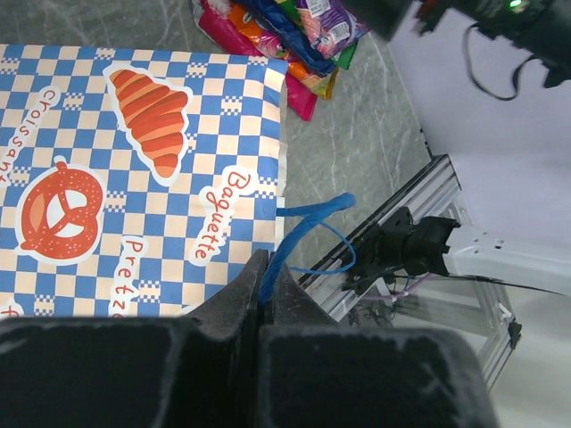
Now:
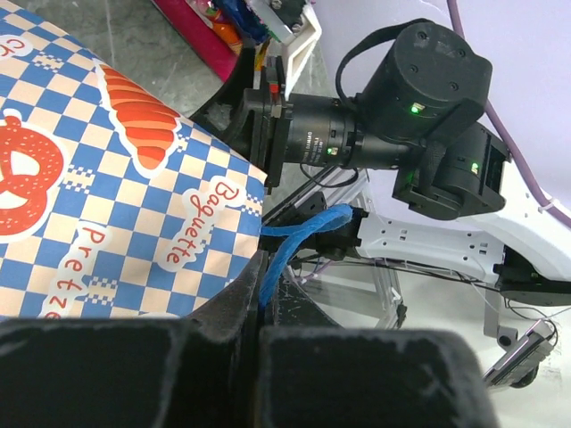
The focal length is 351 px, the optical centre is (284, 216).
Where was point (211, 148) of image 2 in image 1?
moved
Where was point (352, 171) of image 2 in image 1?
[442, 181]
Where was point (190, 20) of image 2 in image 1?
hidden
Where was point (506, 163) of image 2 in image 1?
out of view
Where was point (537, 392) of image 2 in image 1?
out of view
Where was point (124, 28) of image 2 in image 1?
hidden
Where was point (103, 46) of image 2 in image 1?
hidden
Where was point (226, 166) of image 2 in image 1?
moved
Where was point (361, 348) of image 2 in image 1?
on the gripper
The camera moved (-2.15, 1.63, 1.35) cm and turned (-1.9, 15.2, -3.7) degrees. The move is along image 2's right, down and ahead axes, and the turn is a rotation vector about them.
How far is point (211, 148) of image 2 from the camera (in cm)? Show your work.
Match in image 1: it moved, so can't triangulate
Depth ≈ 19.6 cm
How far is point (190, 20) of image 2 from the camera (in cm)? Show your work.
Match in image 1: hidden, so can't triangulate
Depth ≈ 43.7 cm
